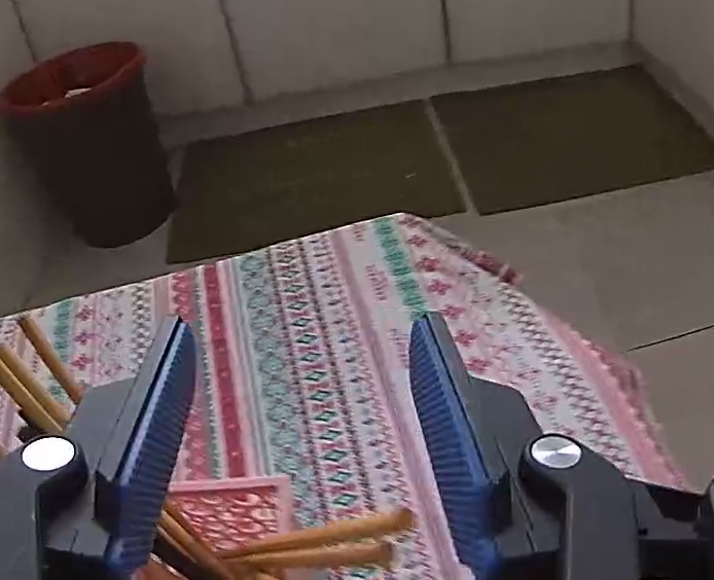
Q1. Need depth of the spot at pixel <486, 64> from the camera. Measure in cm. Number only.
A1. 118.3

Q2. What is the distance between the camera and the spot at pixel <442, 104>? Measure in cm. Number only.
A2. 122.5

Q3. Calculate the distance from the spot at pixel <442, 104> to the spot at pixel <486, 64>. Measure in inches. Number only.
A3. 4.7

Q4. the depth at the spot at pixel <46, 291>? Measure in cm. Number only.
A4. 98.8

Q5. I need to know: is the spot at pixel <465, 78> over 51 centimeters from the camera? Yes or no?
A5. Yes

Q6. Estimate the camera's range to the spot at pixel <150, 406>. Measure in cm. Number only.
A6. 9.5

